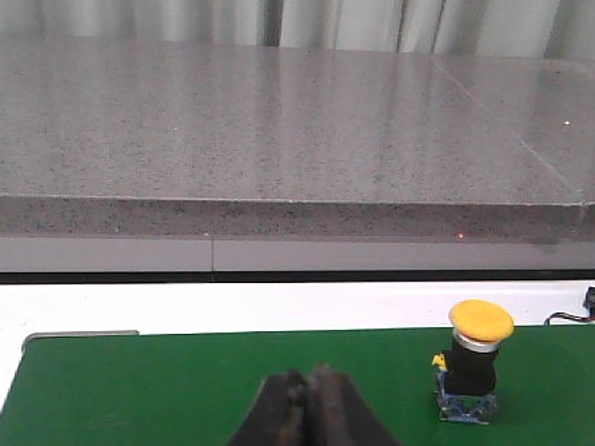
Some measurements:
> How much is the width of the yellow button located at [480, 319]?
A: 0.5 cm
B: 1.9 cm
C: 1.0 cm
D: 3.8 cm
D
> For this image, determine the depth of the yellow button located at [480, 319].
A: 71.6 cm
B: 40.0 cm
B
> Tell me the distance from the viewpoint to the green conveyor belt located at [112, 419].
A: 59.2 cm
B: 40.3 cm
B
